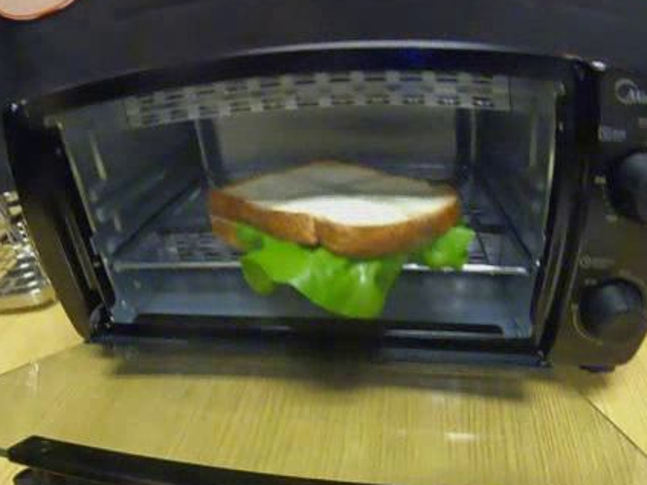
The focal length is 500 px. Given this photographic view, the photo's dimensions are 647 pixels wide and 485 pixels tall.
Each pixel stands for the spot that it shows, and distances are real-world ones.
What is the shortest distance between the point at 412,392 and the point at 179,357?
0.135 m

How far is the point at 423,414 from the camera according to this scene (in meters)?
0.227

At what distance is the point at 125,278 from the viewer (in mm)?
265

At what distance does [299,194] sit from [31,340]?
0.227 m

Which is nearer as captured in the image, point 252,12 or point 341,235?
point 341,235

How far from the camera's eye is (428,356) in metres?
0.238

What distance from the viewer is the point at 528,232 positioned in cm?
23.1

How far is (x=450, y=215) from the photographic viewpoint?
0.736 ft

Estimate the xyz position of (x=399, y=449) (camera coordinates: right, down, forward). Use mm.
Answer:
(38, 105, 209)

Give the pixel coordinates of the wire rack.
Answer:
(167, 246)

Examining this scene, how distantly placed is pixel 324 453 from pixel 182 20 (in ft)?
2.152

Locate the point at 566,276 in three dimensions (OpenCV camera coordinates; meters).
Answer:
(0.111, 0.011, 0.210)

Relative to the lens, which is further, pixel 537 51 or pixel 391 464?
pixel 391 464

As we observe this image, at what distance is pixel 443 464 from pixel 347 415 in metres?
0.055

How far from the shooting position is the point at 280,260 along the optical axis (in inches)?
8.61

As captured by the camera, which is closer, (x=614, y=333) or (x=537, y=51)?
(x=537, y=51)

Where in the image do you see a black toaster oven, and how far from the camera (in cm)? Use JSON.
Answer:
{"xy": [617, 200], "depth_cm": 18.7}

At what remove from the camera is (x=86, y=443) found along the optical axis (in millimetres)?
216

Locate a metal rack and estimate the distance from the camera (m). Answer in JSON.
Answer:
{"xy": [6, 261], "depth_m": 0.371}

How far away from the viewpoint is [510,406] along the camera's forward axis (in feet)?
0.753
